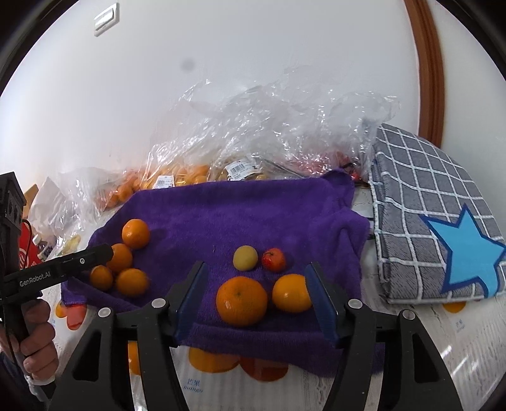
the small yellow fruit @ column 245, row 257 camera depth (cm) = 18.3
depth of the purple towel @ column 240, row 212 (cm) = 27.1
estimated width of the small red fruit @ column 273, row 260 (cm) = 2.3
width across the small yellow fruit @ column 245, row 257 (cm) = 2.5
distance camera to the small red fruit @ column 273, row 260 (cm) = 17.7
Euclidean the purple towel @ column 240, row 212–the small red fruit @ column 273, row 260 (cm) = 11.1
